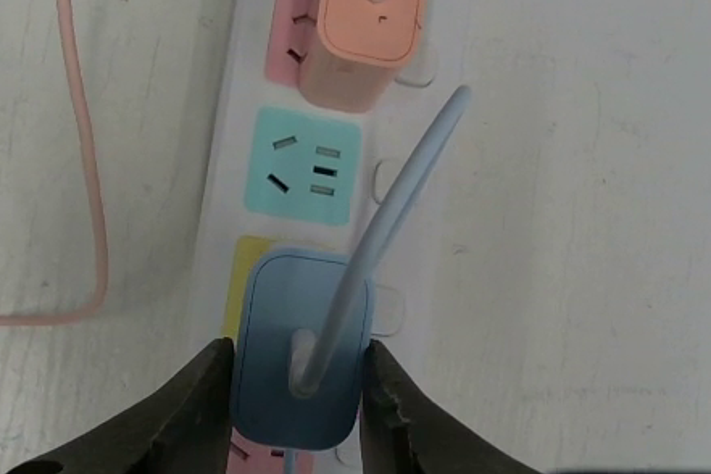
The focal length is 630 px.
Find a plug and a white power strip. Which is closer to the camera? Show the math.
Plug: pixel (365, 41), depth ~ 16.3 cm
White power strip: pixel (394, 128), depth ~ 20.6 cm
Compare the depths: 16.3 < 20.6
Closer: plug
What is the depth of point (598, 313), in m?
0.250
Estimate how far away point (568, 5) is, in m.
0.254
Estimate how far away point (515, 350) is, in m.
0.243
